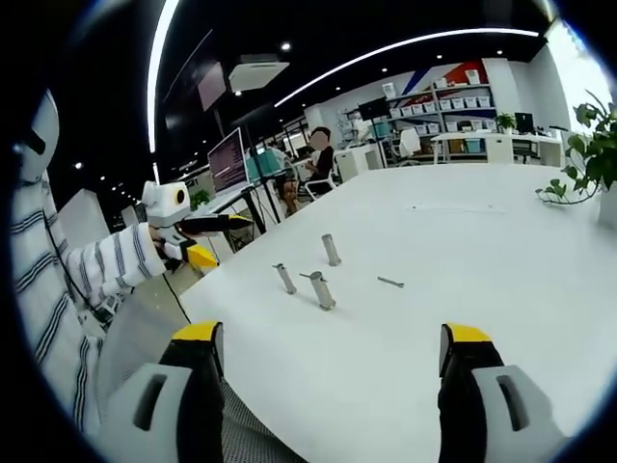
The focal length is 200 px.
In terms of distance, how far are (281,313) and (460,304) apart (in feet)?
0.916

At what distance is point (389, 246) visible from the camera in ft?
1.333

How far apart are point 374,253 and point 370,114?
4.076 metres

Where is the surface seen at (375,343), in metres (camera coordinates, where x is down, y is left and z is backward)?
(0.134, -0.067, -0.222)

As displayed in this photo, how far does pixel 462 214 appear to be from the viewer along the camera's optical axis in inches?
16.19

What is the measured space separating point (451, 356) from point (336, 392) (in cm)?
14.4

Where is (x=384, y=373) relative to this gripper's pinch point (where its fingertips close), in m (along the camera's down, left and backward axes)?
(0.090, -0.065, -0.055)

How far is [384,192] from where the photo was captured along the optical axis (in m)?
0.733

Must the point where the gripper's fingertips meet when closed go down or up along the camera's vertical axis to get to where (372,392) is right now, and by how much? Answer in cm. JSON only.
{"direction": "down", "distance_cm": 10.3}

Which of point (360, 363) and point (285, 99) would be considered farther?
point (285, 99)

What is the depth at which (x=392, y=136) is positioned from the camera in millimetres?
4458

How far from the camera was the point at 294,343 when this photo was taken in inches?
10.21

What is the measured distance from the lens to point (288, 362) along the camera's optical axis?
0.232 meters

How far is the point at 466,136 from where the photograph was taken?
2.124m

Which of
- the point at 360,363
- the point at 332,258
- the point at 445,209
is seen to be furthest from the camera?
the point at 445,209

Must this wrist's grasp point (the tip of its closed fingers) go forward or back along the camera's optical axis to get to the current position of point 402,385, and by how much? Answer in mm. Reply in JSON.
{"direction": "forward", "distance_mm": 34}

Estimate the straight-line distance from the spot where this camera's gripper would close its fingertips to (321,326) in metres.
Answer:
0.166

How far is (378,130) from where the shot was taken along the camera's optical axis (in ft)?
12.783

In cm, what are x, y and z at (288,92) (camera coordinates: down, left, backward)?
(-373.5, 85.0, -429.9)

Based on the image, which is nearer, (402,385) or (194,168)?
(402,385)

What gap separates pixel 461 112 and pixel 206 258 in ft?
18.422

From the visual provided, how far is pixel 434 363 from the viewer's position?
0.166 metres

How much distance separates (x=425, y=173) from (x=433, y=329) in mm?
808

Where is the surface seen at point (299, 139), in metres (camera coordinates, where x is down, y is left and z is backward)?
(-3.063, 0.702, -5.945)

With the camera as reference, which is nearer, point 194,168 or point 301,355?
point 301,355

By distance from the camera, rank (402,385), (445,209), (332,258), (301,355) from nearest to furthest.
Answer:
(402,385), (301,355), (332,258), (445,209)

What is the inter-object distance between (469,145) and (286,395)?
534.9 cm
